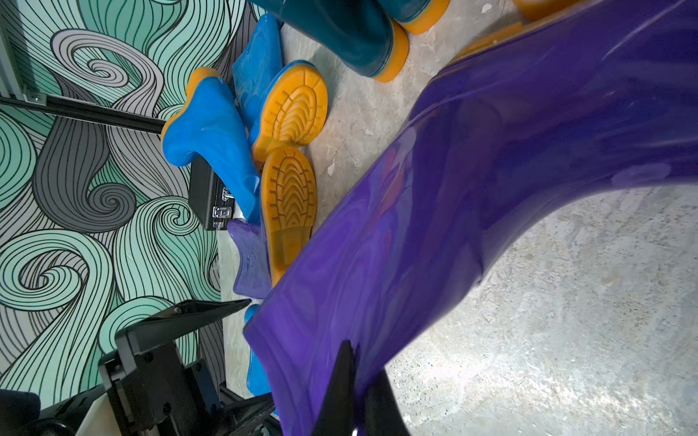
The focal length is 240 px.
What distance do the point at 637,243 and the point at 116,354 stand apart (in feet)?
1.24

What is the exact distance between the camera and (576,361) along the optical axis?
181mm

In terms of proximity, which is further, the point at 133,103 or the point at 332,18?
the point at 133,103

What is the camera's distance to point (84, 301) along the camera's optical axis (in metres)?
0.58

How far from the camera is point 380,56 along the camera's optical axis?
26.2cm

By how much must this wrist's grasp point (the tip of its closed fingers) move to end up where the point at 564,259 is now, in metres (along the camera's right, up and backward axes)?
(0.159, 0.019, -0.092)

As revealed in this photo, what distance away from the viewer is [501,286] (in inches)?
8.48

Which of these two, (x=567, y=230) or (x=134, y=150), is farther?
(x=134, y=150)

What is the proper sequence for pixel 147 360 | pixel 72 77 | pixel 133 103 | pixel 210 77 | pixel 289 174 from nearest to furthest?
pixel 147 360 → pixel 289 174 → pixel 210 77 → pixel 72 77 → pixel 133 103

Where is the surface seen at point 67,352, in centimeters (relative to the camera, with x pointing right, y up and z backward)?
(-64.3, -28.5, -54.8)

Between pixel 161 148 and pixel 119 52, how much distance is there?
259mm

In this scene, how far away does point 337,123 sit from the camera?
36.5 cm

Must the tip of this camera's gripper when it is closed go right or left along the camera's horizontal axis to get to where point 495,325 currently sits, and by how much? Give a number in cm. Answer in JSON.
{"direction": "right", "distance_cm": 12.4}

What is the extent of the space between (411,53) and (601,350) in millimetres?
305

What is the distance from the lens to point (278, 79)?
0.32 m

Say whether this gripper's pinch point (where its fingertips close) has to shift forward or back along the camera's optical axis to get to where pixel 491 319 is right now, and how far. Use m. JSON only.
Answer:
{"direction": "forward", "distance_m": 0.125}

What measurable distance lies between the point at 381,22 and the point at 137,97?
29.60 inches

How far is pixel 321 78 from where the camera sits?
0.34m

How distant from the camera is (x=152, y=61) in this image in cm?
57.4

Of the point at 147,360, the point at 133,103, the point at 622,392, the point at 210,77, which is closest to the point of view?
the point at 622,392

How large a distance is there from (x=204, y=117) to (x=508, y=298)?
0.57m

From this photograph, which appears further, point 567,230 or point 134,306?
point 134,306

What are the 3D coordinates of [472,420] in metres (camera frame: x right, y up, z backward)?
(0.109, -0.178, -0.228)

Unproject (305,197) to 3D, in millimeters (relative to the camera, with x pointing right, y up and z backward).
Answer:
(-75, 26, -378)

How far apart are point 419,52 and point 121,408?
0.40m

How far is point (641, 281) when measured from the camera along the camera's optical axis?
161 mm

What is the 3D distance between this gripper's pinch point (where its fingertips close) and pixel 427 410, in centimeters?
22.8
